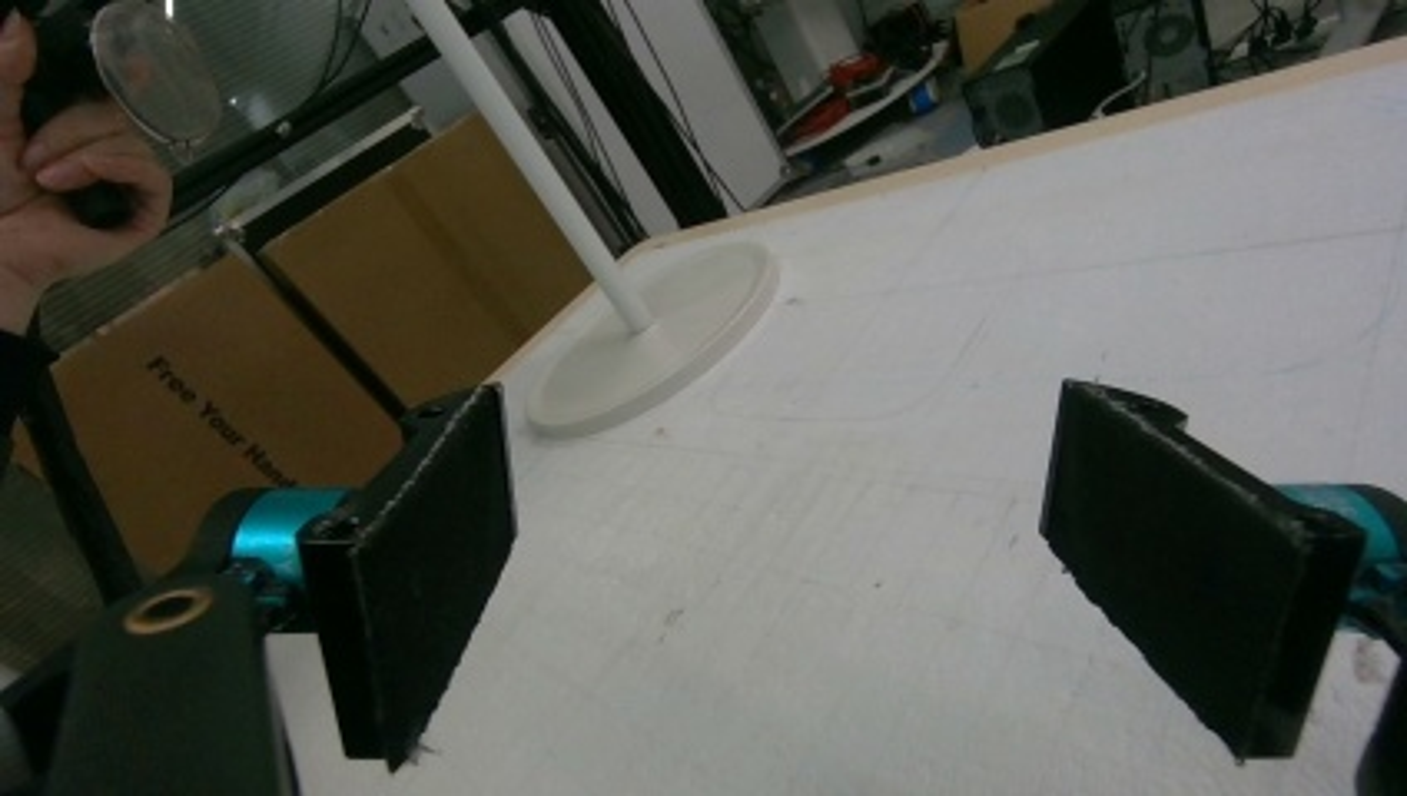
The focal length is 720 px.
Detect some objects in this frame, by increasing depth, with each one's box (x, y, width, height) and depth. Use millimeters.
- white round-base stand: [528, 242, 252, 196], 494 mm
- brown cardboard box: [53, 259, 345, 315], 1651 mm
- brown cardboard box: [262, 116, 325, 289], 1896 mm

